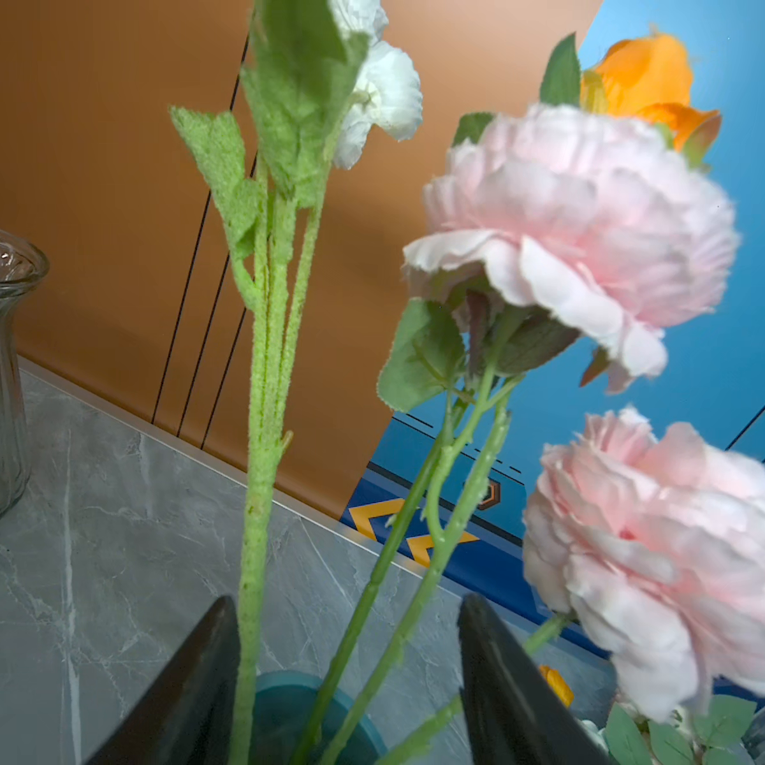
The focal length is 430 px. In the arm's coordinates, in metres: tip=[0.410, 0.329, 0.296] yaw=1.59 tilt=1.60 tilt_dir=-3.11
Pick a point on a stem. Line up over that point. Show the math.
Stem: pixel (310, 739)
Going straight down, the gripper lands: below the picture
Error right in the picture ~ 0.017 m
Error up in the picture ~ 0.016 m
Picture right, in the arm's axes = (cos(yaw), sin(yaw)) = (cos(1.59), sin(1.59)) = (-0.019, 1.000)
Picture up, in the arm's axes = (-sin(yaw), cos(yaw)) = (-1.000, -0.019)
Move = error right * picture right + error up * picture up = 0.017 * (-0.019, 1.000) + 0.016 * (-1.000, -0.019) = (-0.016, 0.017) m
Goal = tip + move = (0.410, 0.329) + (-0.016, 0.017) = (0.394, 0.346) m
Length of the move = sqrt((-0.016)**2 + 0.017**2) = 0.023 m
Lined up already (within 0.02 m)? 0.023 >= 0.02, so no
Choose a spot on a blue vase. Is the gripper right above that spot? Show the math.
Blue vase: pixel (284, 689)
Going straight down, the gripper lands: below the picture
Error right in the picture ~ 0.006 m
Error up in the picture ~ 0.025 m
Picture right, in the arm's axes = (cos(yaw), sin(yaw)) = (cos(1.59), sin(1.59)) = (-0.019, 1.000)
Picture up, in the arm's axes = (-sin(yaw), cos(yaw)) = (-1.000, -0.019)
Move = error right * picture right + error up * picture up = 0.006 * (-0.019, 1.000) + 0.025 * (-1.000, -0.019) = (-0.025, 0.006) m
Goal = tip + move = (0.410, 0.329) + (-0.025, 0.006) = (0.385, 0.335) m
Length of the move = sqrt((-0.025)**2 + 0.006**2) = 0.026 m
Lined up (within 0.02 m)? 0.026 >= 0.02, so no
